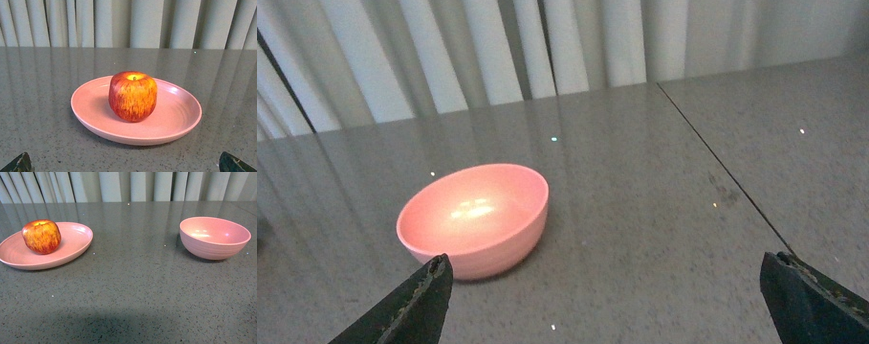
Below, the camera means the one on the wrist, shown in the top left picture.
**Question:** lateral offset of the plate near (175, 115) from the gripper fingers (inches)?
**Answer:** Best guess: 4.2 in to the right.

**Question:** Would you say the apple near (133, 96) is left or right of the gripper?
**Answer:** I'd say right.

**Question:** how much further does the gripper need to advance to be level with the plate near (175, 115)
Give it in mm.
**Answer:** It's 218 mm.

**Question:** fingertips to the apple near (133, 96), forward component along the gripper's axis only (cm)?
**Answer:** 18.8 cm.

